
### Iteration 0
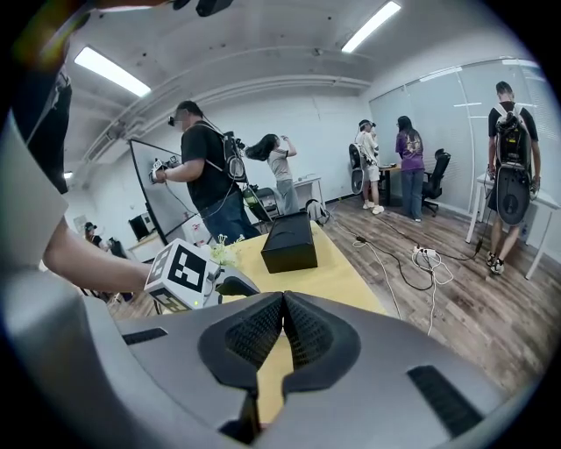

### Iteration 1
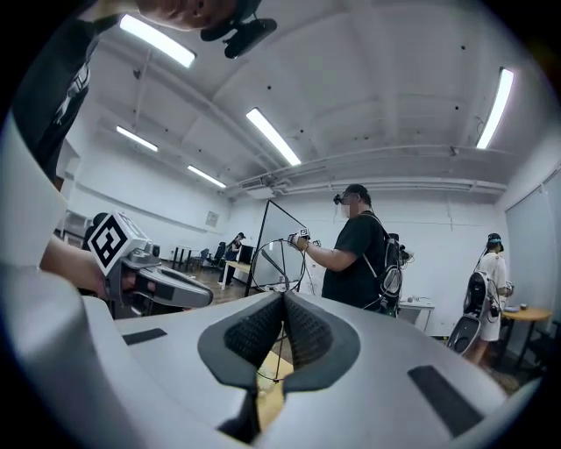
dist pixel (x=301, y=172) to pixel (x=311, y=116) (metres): 1.49
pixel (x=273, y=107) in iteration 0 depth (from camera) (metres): 2.50
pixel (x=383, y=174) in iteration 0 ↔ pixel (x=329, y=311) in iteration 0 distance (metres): 3.72
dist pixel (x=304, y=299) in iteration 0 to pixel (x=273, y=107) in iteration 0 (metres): 3.73
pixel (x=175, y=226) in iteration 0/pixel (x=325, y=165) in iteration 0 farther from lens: pixel (x=325, y=165) in iteration 0
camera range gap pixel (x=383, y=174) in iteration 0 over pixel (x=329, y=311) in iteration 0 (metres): 2.56
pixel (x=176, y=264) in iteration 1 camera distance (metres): 3.82
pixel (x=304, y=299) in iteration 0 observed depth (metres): 0.09
